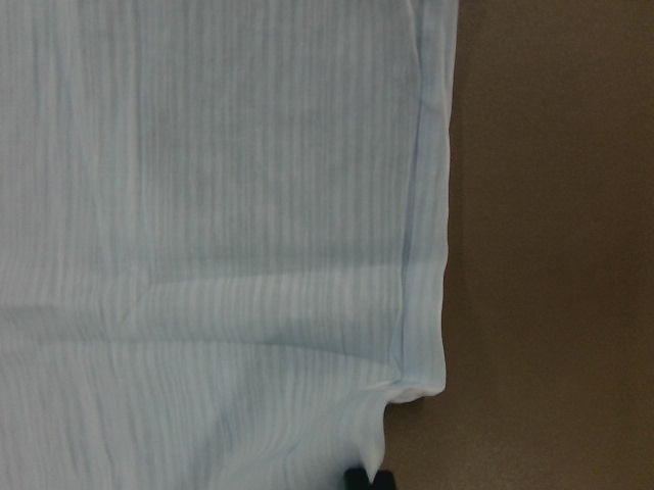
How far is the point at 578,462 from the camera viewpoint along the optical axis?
198mm

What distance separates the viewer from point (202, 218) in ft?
0.664

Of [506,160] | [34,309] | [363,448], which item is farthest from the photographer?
[34,309]

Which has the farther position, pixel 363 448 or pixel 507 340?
pixel 507 340

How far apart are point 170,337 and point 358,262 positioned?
0.292ft

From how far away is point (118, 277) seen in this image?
0.681 ft

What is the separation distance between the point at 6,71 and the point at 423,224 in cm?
19.0

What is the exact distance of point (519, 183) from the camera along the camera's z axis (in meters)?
0.191

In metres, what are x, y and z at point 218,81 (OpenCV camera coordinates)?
(-0.046, -0.068, 0.196)

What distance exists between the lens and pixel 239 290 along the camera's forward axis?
0.204 meters

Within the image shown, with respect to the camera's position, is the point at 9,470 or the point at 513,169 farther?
the point at 9,470

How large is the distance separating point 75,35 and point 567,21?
201 millimetres

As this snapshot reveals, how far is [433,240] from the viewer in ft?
0.634

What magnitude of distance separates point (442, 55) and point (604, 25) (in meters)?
0.063

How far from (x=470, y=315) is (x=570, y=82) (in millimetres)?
101

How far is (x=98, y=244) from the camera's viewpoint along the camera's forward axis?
207 mm

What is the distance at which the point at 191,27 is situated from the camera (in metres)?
0.195

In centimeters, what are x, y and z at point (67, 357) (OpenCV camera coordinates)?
(-11.8, 5.2, 21.3)

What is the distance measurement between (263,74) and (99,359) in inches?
5.71

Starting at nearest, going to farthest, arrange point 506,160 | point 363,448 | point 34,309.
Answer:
point 363,448
point 506,160
point 34,309

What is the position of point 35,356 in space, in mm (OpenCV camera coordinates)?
(-133, 52, 214)

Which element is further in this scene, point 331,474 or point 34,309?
point 34,309

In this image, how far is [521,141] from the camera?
189 mm
